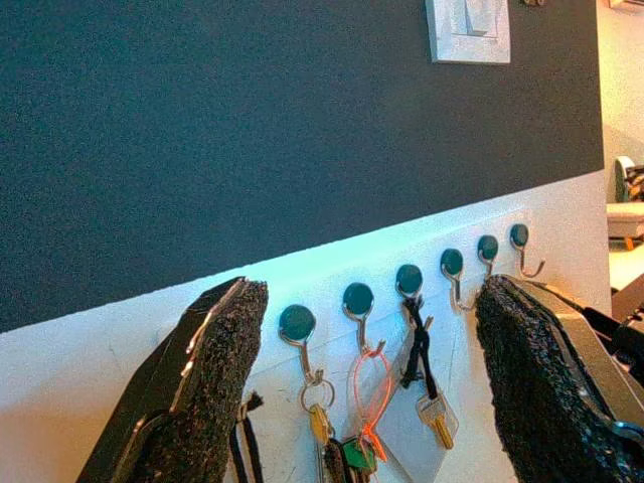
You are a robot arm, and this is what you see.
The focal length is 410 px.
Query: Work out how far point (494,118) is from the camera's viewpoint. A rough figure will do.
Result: Maybe 12 in.
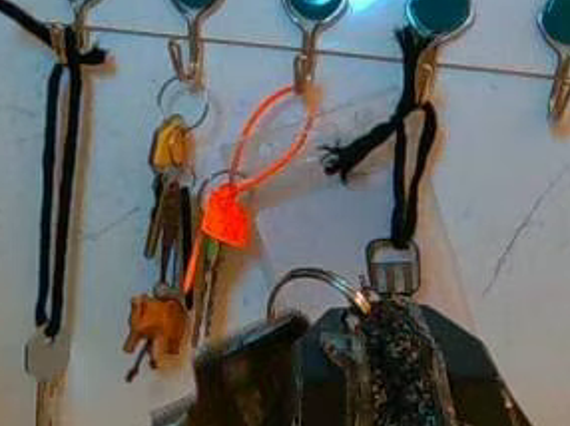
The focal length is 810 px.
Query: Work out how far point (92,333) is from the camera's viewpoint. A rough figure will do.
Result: Maybe 11 in.
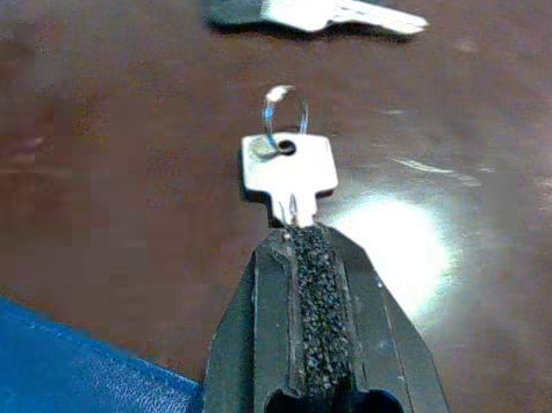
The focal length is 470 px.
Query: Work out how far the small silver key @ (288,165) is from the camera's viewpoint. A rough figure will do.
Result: Maybe 5 in.
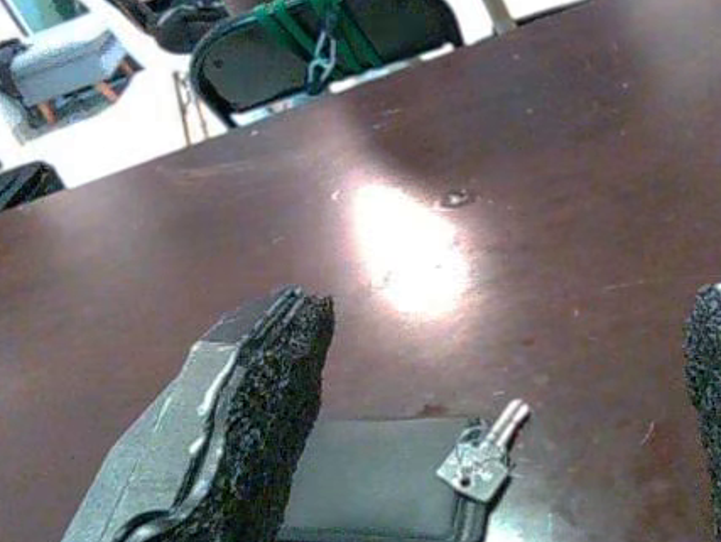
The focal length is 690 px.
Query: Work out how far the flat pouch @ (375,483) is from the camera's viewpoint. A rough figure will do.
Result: Maybe 13 in.
